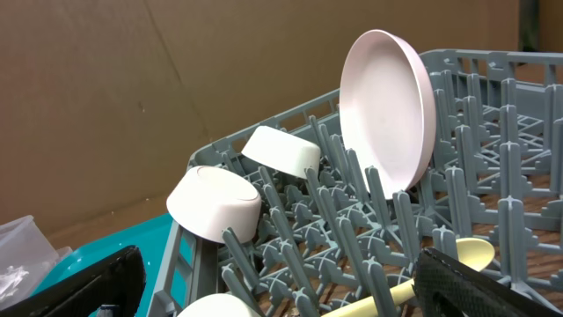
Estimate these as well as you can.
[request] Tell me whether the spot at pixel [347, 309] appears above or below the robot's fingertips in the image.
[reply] The spot at pixel [347, 309] appears below the robot's fingertips in the image.
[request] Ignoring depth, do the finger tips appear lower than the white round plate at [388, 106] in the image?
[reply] Yes.
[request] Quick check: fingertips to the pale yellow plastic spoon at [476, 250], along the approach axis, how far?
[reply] Roughly 109 millimeters ahead of the tips.
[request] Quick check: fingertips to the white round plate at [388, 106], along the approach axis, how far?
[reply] Roughly 264 millimeters ahead of the tips.
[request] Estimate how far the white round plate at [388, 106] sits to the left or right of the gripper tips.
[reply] For the white round plate at [388, 106]: 129 millimeters right.
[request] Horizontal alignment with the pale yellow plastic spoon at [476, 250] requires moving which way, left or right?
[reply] That's right.
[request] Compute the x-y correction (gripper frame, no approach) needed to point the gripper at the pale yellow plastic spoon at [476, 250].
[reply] To center the pale yellow plastic spoon at [476, 250] on the tool axis, the gripper moves 162 millimeters right and 95 millimeters down.
